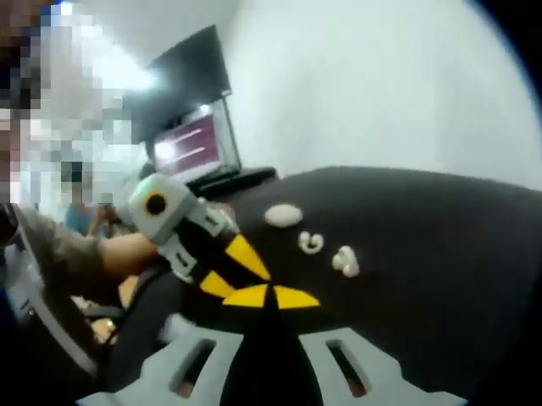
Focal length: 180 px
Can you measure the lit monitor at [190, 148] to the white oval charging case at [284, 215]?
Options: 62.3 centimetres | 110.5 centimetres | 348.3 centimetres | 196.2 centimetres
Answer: 62.3 centimetres
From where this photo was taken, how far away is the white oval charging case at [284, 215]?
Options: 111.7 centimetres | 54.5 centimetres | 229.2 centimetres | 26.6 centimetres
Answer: 26.6 centimetres
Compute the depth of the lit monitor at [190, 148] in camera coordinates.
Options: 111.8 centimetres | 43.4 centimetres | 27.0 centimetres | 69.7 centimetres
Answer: 69.7 centimetres
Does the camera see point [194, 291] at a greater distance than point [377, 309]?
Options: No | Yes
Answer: Yes
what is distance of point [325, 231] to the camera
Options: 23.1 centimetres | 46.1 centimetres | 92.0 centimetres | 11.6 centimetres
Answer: 23.1 centimetres
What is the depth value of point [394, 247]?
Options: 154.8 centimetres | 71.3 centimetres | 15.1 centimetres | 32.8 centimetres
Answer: 15.1 centimetres
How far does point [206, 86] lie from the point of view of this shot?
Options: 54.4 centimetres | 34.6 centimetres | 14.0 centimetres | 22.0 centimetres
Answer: 54.4 centimetres
